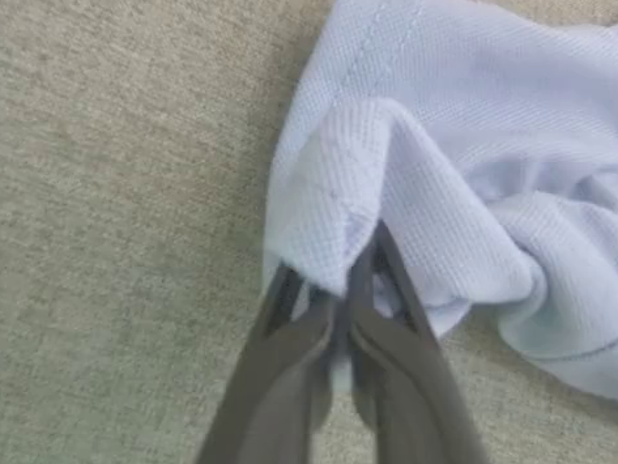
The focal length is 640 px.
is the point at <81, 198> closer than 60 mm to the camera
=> no
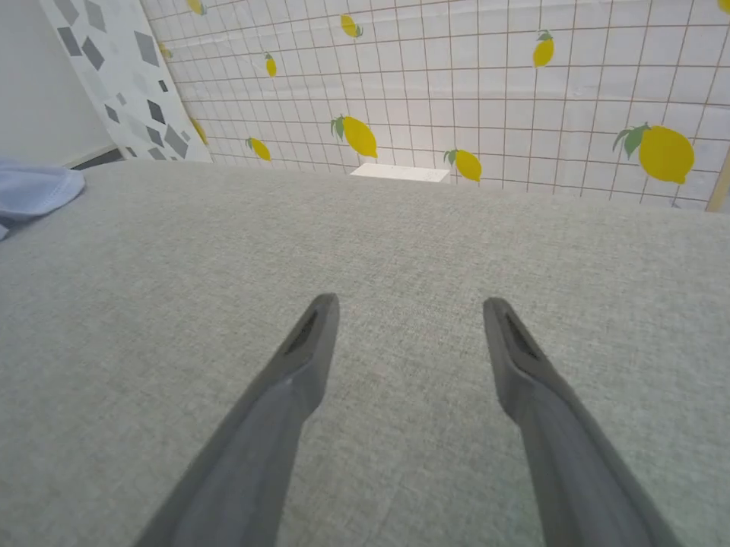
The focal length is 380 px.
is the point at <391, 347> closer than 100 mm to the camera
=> no
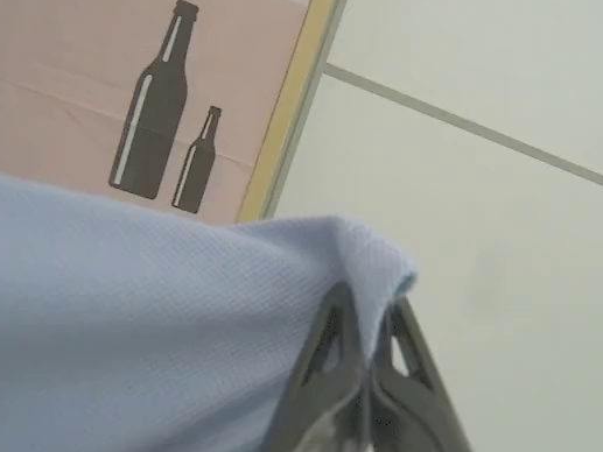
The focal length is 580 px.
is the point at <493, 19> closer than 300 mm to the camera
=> no
